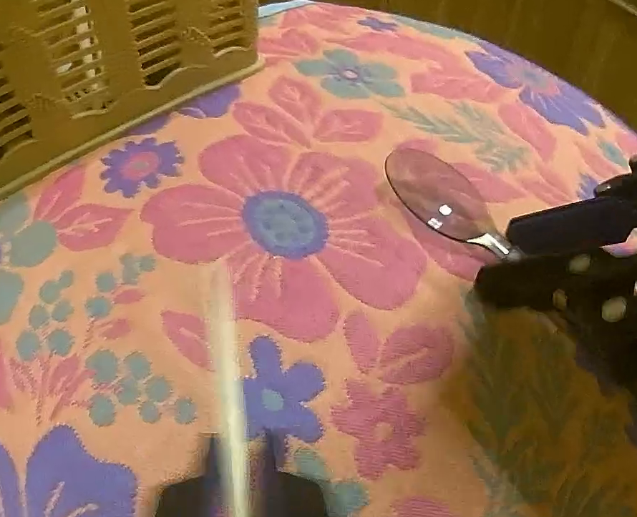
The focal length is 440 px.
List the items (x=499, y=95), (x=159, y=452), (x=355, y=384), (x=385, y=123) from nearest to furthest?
(x=159, y=452) → (x=355, y=384) → (x=385, y=123) → (x=499, y=95)

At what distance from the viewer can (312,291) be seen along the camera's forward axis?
158mm

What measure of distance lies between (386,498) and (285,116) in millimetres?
186

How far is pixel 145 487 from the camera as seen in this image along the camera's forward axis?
109 millimetres

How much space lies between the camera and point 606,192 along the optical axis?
0.473 ft

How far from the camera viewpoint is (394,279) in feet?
0.54

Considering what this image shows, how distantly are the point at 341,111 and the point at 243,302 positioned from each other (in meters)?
0.13

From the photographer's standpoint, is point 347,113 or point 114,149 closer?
point 114,149

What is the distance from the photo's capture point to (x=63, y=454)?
0.11 m

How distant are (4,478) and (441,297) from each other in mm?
168

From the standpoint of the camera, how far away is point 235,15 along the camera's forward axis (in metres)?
0.22

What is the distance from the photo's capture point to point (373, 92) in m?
0.25

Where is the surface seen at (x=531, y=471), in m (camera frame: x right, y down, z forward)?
(0.075, 0.066, 0.123)

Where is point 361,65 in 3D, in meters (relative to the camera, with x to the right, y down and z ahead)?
(0.031, -0.127, 0.269)

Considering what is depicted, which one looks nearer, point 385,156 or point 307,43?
point 385,156

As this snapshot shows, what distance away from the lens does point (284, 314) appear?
15.0cm

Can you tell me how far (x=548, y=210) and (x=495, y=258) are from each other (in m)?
0.03

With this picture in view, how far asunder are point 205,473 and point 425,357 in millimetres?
84

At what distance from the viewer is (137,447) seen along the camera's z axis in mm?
116

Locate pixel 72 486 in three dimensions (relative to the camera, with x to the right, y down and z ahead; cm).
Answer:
(-7.4, 6.8, 10.6)

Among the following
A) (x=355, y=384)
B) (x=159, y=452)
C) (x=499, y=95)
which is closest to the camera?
(x=159, y=452)

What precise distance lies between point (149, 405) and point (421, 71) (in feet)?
0.85

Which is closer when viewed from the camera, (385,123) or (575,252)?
(575,252)
